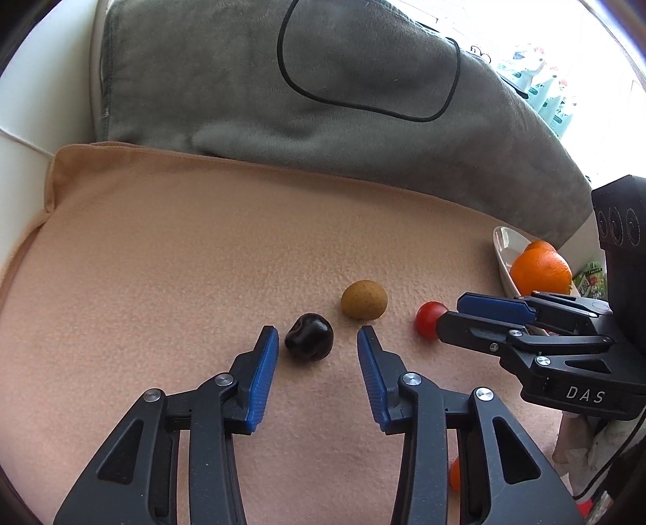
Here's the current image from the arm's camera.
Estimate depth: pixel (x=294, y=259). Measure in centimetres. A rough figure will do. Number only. 17
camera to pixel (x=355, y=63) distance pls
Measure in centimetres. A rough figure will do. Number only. 15
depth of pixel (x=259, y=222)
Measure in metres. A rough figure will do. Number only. 0.18
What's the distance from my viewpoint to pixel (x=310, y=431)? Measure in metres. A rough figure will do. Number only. 0.10
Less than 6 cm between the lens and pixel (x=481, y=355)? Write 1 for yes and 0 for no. 0
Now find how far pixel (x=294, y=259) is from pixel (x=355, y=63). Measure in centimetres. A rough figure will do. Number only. 17
